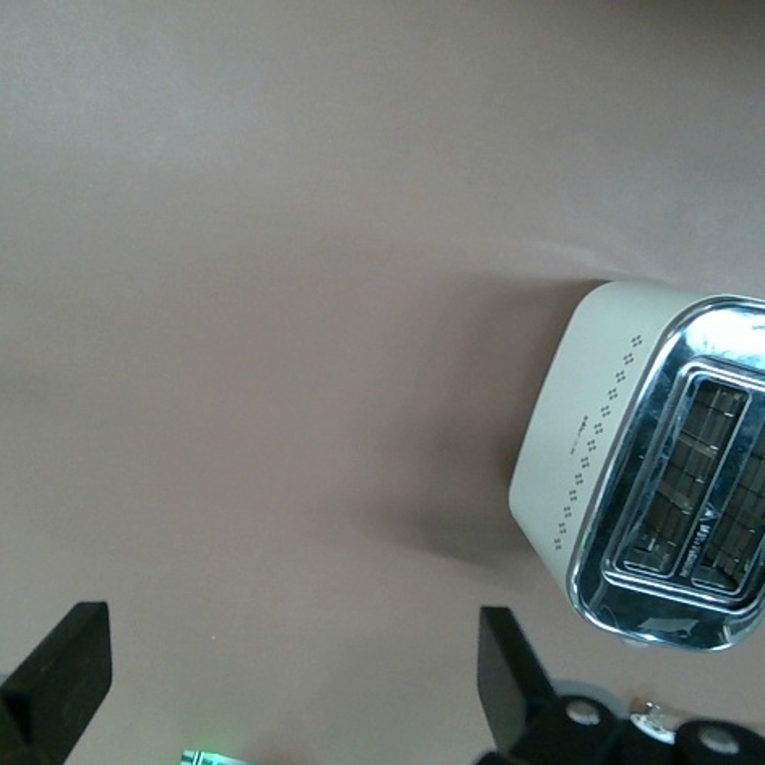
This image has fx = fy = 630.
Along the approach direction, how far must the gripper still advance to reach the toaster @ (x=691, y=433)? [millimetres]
275

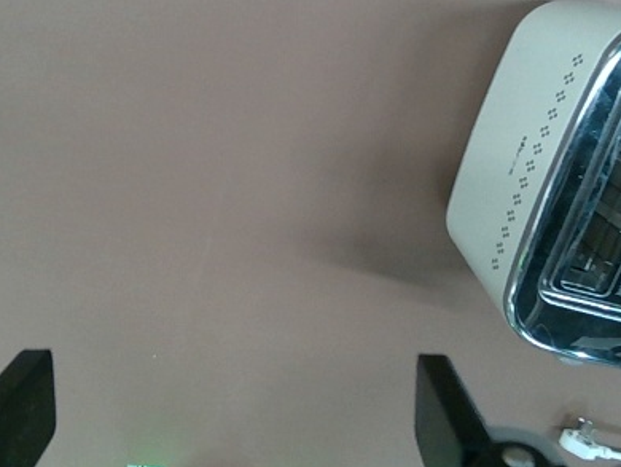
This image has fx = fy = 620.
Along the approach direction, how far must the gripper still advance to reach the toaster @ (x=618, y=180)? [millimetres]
262

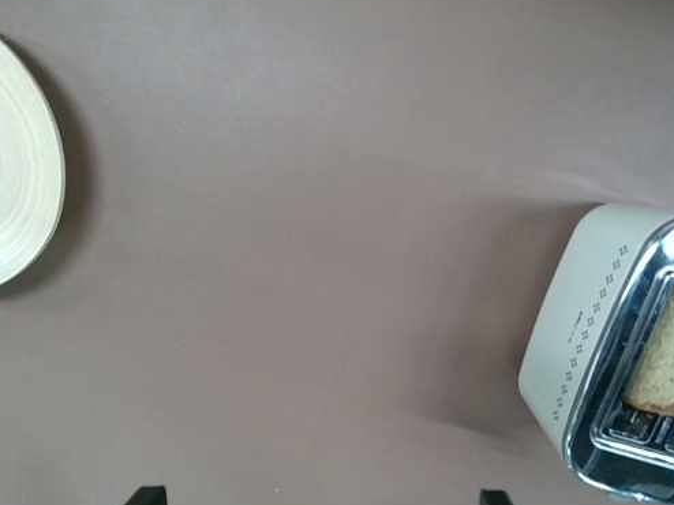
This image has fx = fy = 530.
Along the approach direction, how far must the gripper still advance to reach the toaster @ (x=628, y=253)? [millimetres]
275

